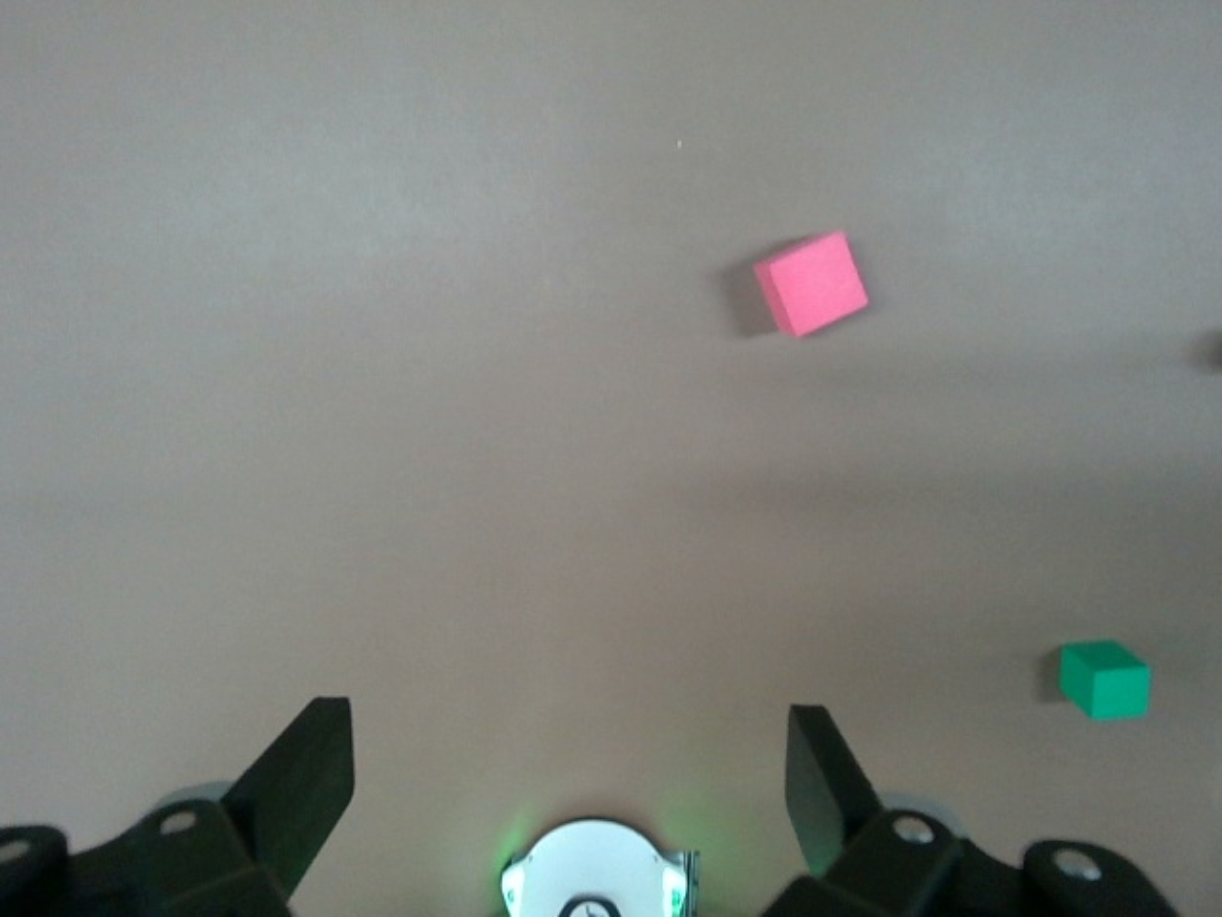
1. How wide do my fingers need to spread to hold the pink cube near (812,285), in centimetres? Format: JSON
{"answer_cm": 6.6}
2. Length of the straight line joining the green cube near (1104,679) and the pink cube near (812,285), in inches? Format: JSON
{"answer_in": 17.7}
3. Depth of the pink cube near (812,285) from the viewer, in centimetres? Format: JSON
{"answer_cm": 55.4}
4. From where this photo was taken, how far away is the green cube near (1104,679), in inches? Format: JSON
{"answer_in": 25.9}
